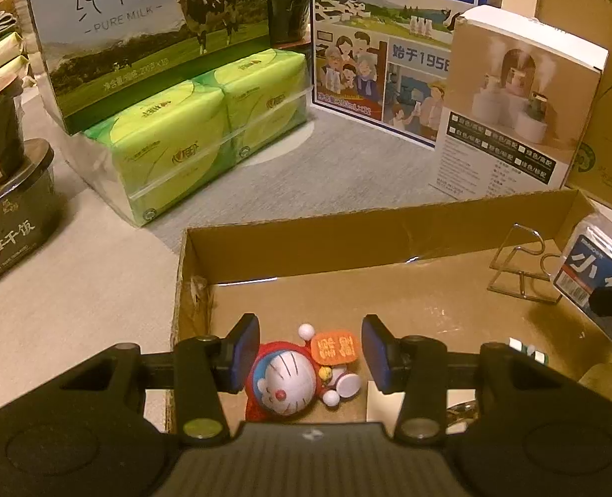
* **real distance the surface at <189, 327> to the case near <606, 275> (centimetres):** 26
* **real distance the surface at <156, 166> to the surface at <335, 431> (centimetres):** 31
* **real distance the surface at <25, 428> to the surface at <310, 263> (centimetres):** 24
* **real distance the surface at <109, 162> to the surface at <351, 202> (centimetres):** 23
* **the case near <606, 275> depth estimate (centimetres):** 17
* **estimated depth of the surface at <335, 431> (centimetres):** 6
